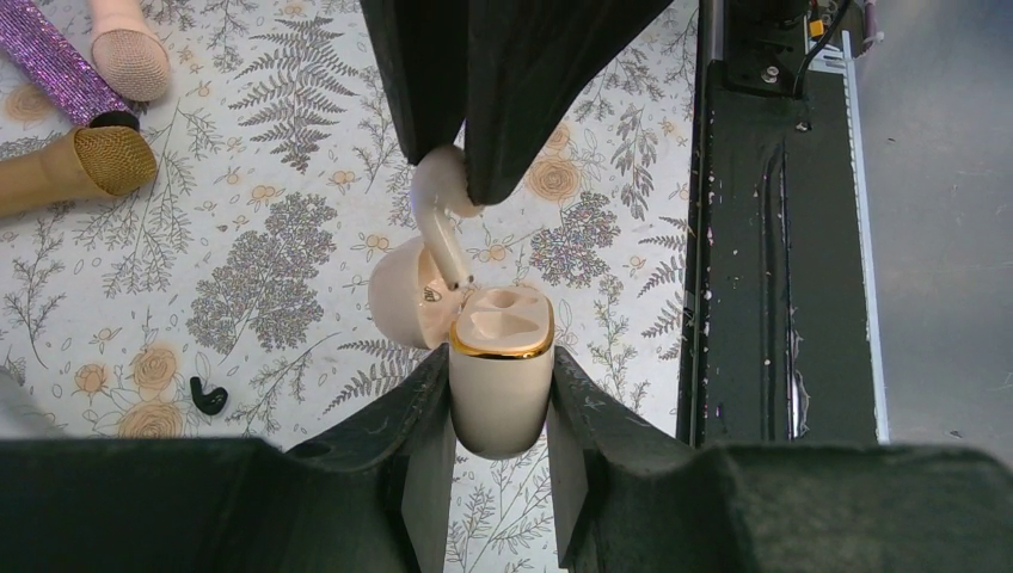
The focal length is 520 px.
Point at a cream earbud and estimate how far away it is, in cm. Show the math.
Position in the image: (437, 193)
Endpoints: (428, 154), (470, 282)
Size in pixels = √((470 − 428)² + (282 − 154)²) = 135 px
True size ≈ 2.9 cm
Distance from the camera = focal length × true size ÷ size in pixels = 520 × 2.9 ÷ 135 = 11.2 cm
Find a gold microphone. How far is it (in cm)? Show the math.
Position in the image: (96, 164)
Endpoints: (69, 132), (79, 198)
Size in pixels = √((79 − 69)² + (198 − 132)²) = 67 px
True size ≈ 4.3 cm
Distance from the camera = focal length × true size ÷ size in pixels = 520 × 4.3 ÷ 67 = 33.4 cm
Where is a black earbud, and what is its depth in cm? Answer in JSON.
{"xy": [209, 402], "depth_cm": 32.2}
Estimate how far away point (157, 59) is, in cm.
38.2
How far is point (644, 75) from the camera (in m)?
0.443
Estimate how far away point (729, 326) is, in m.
0.369
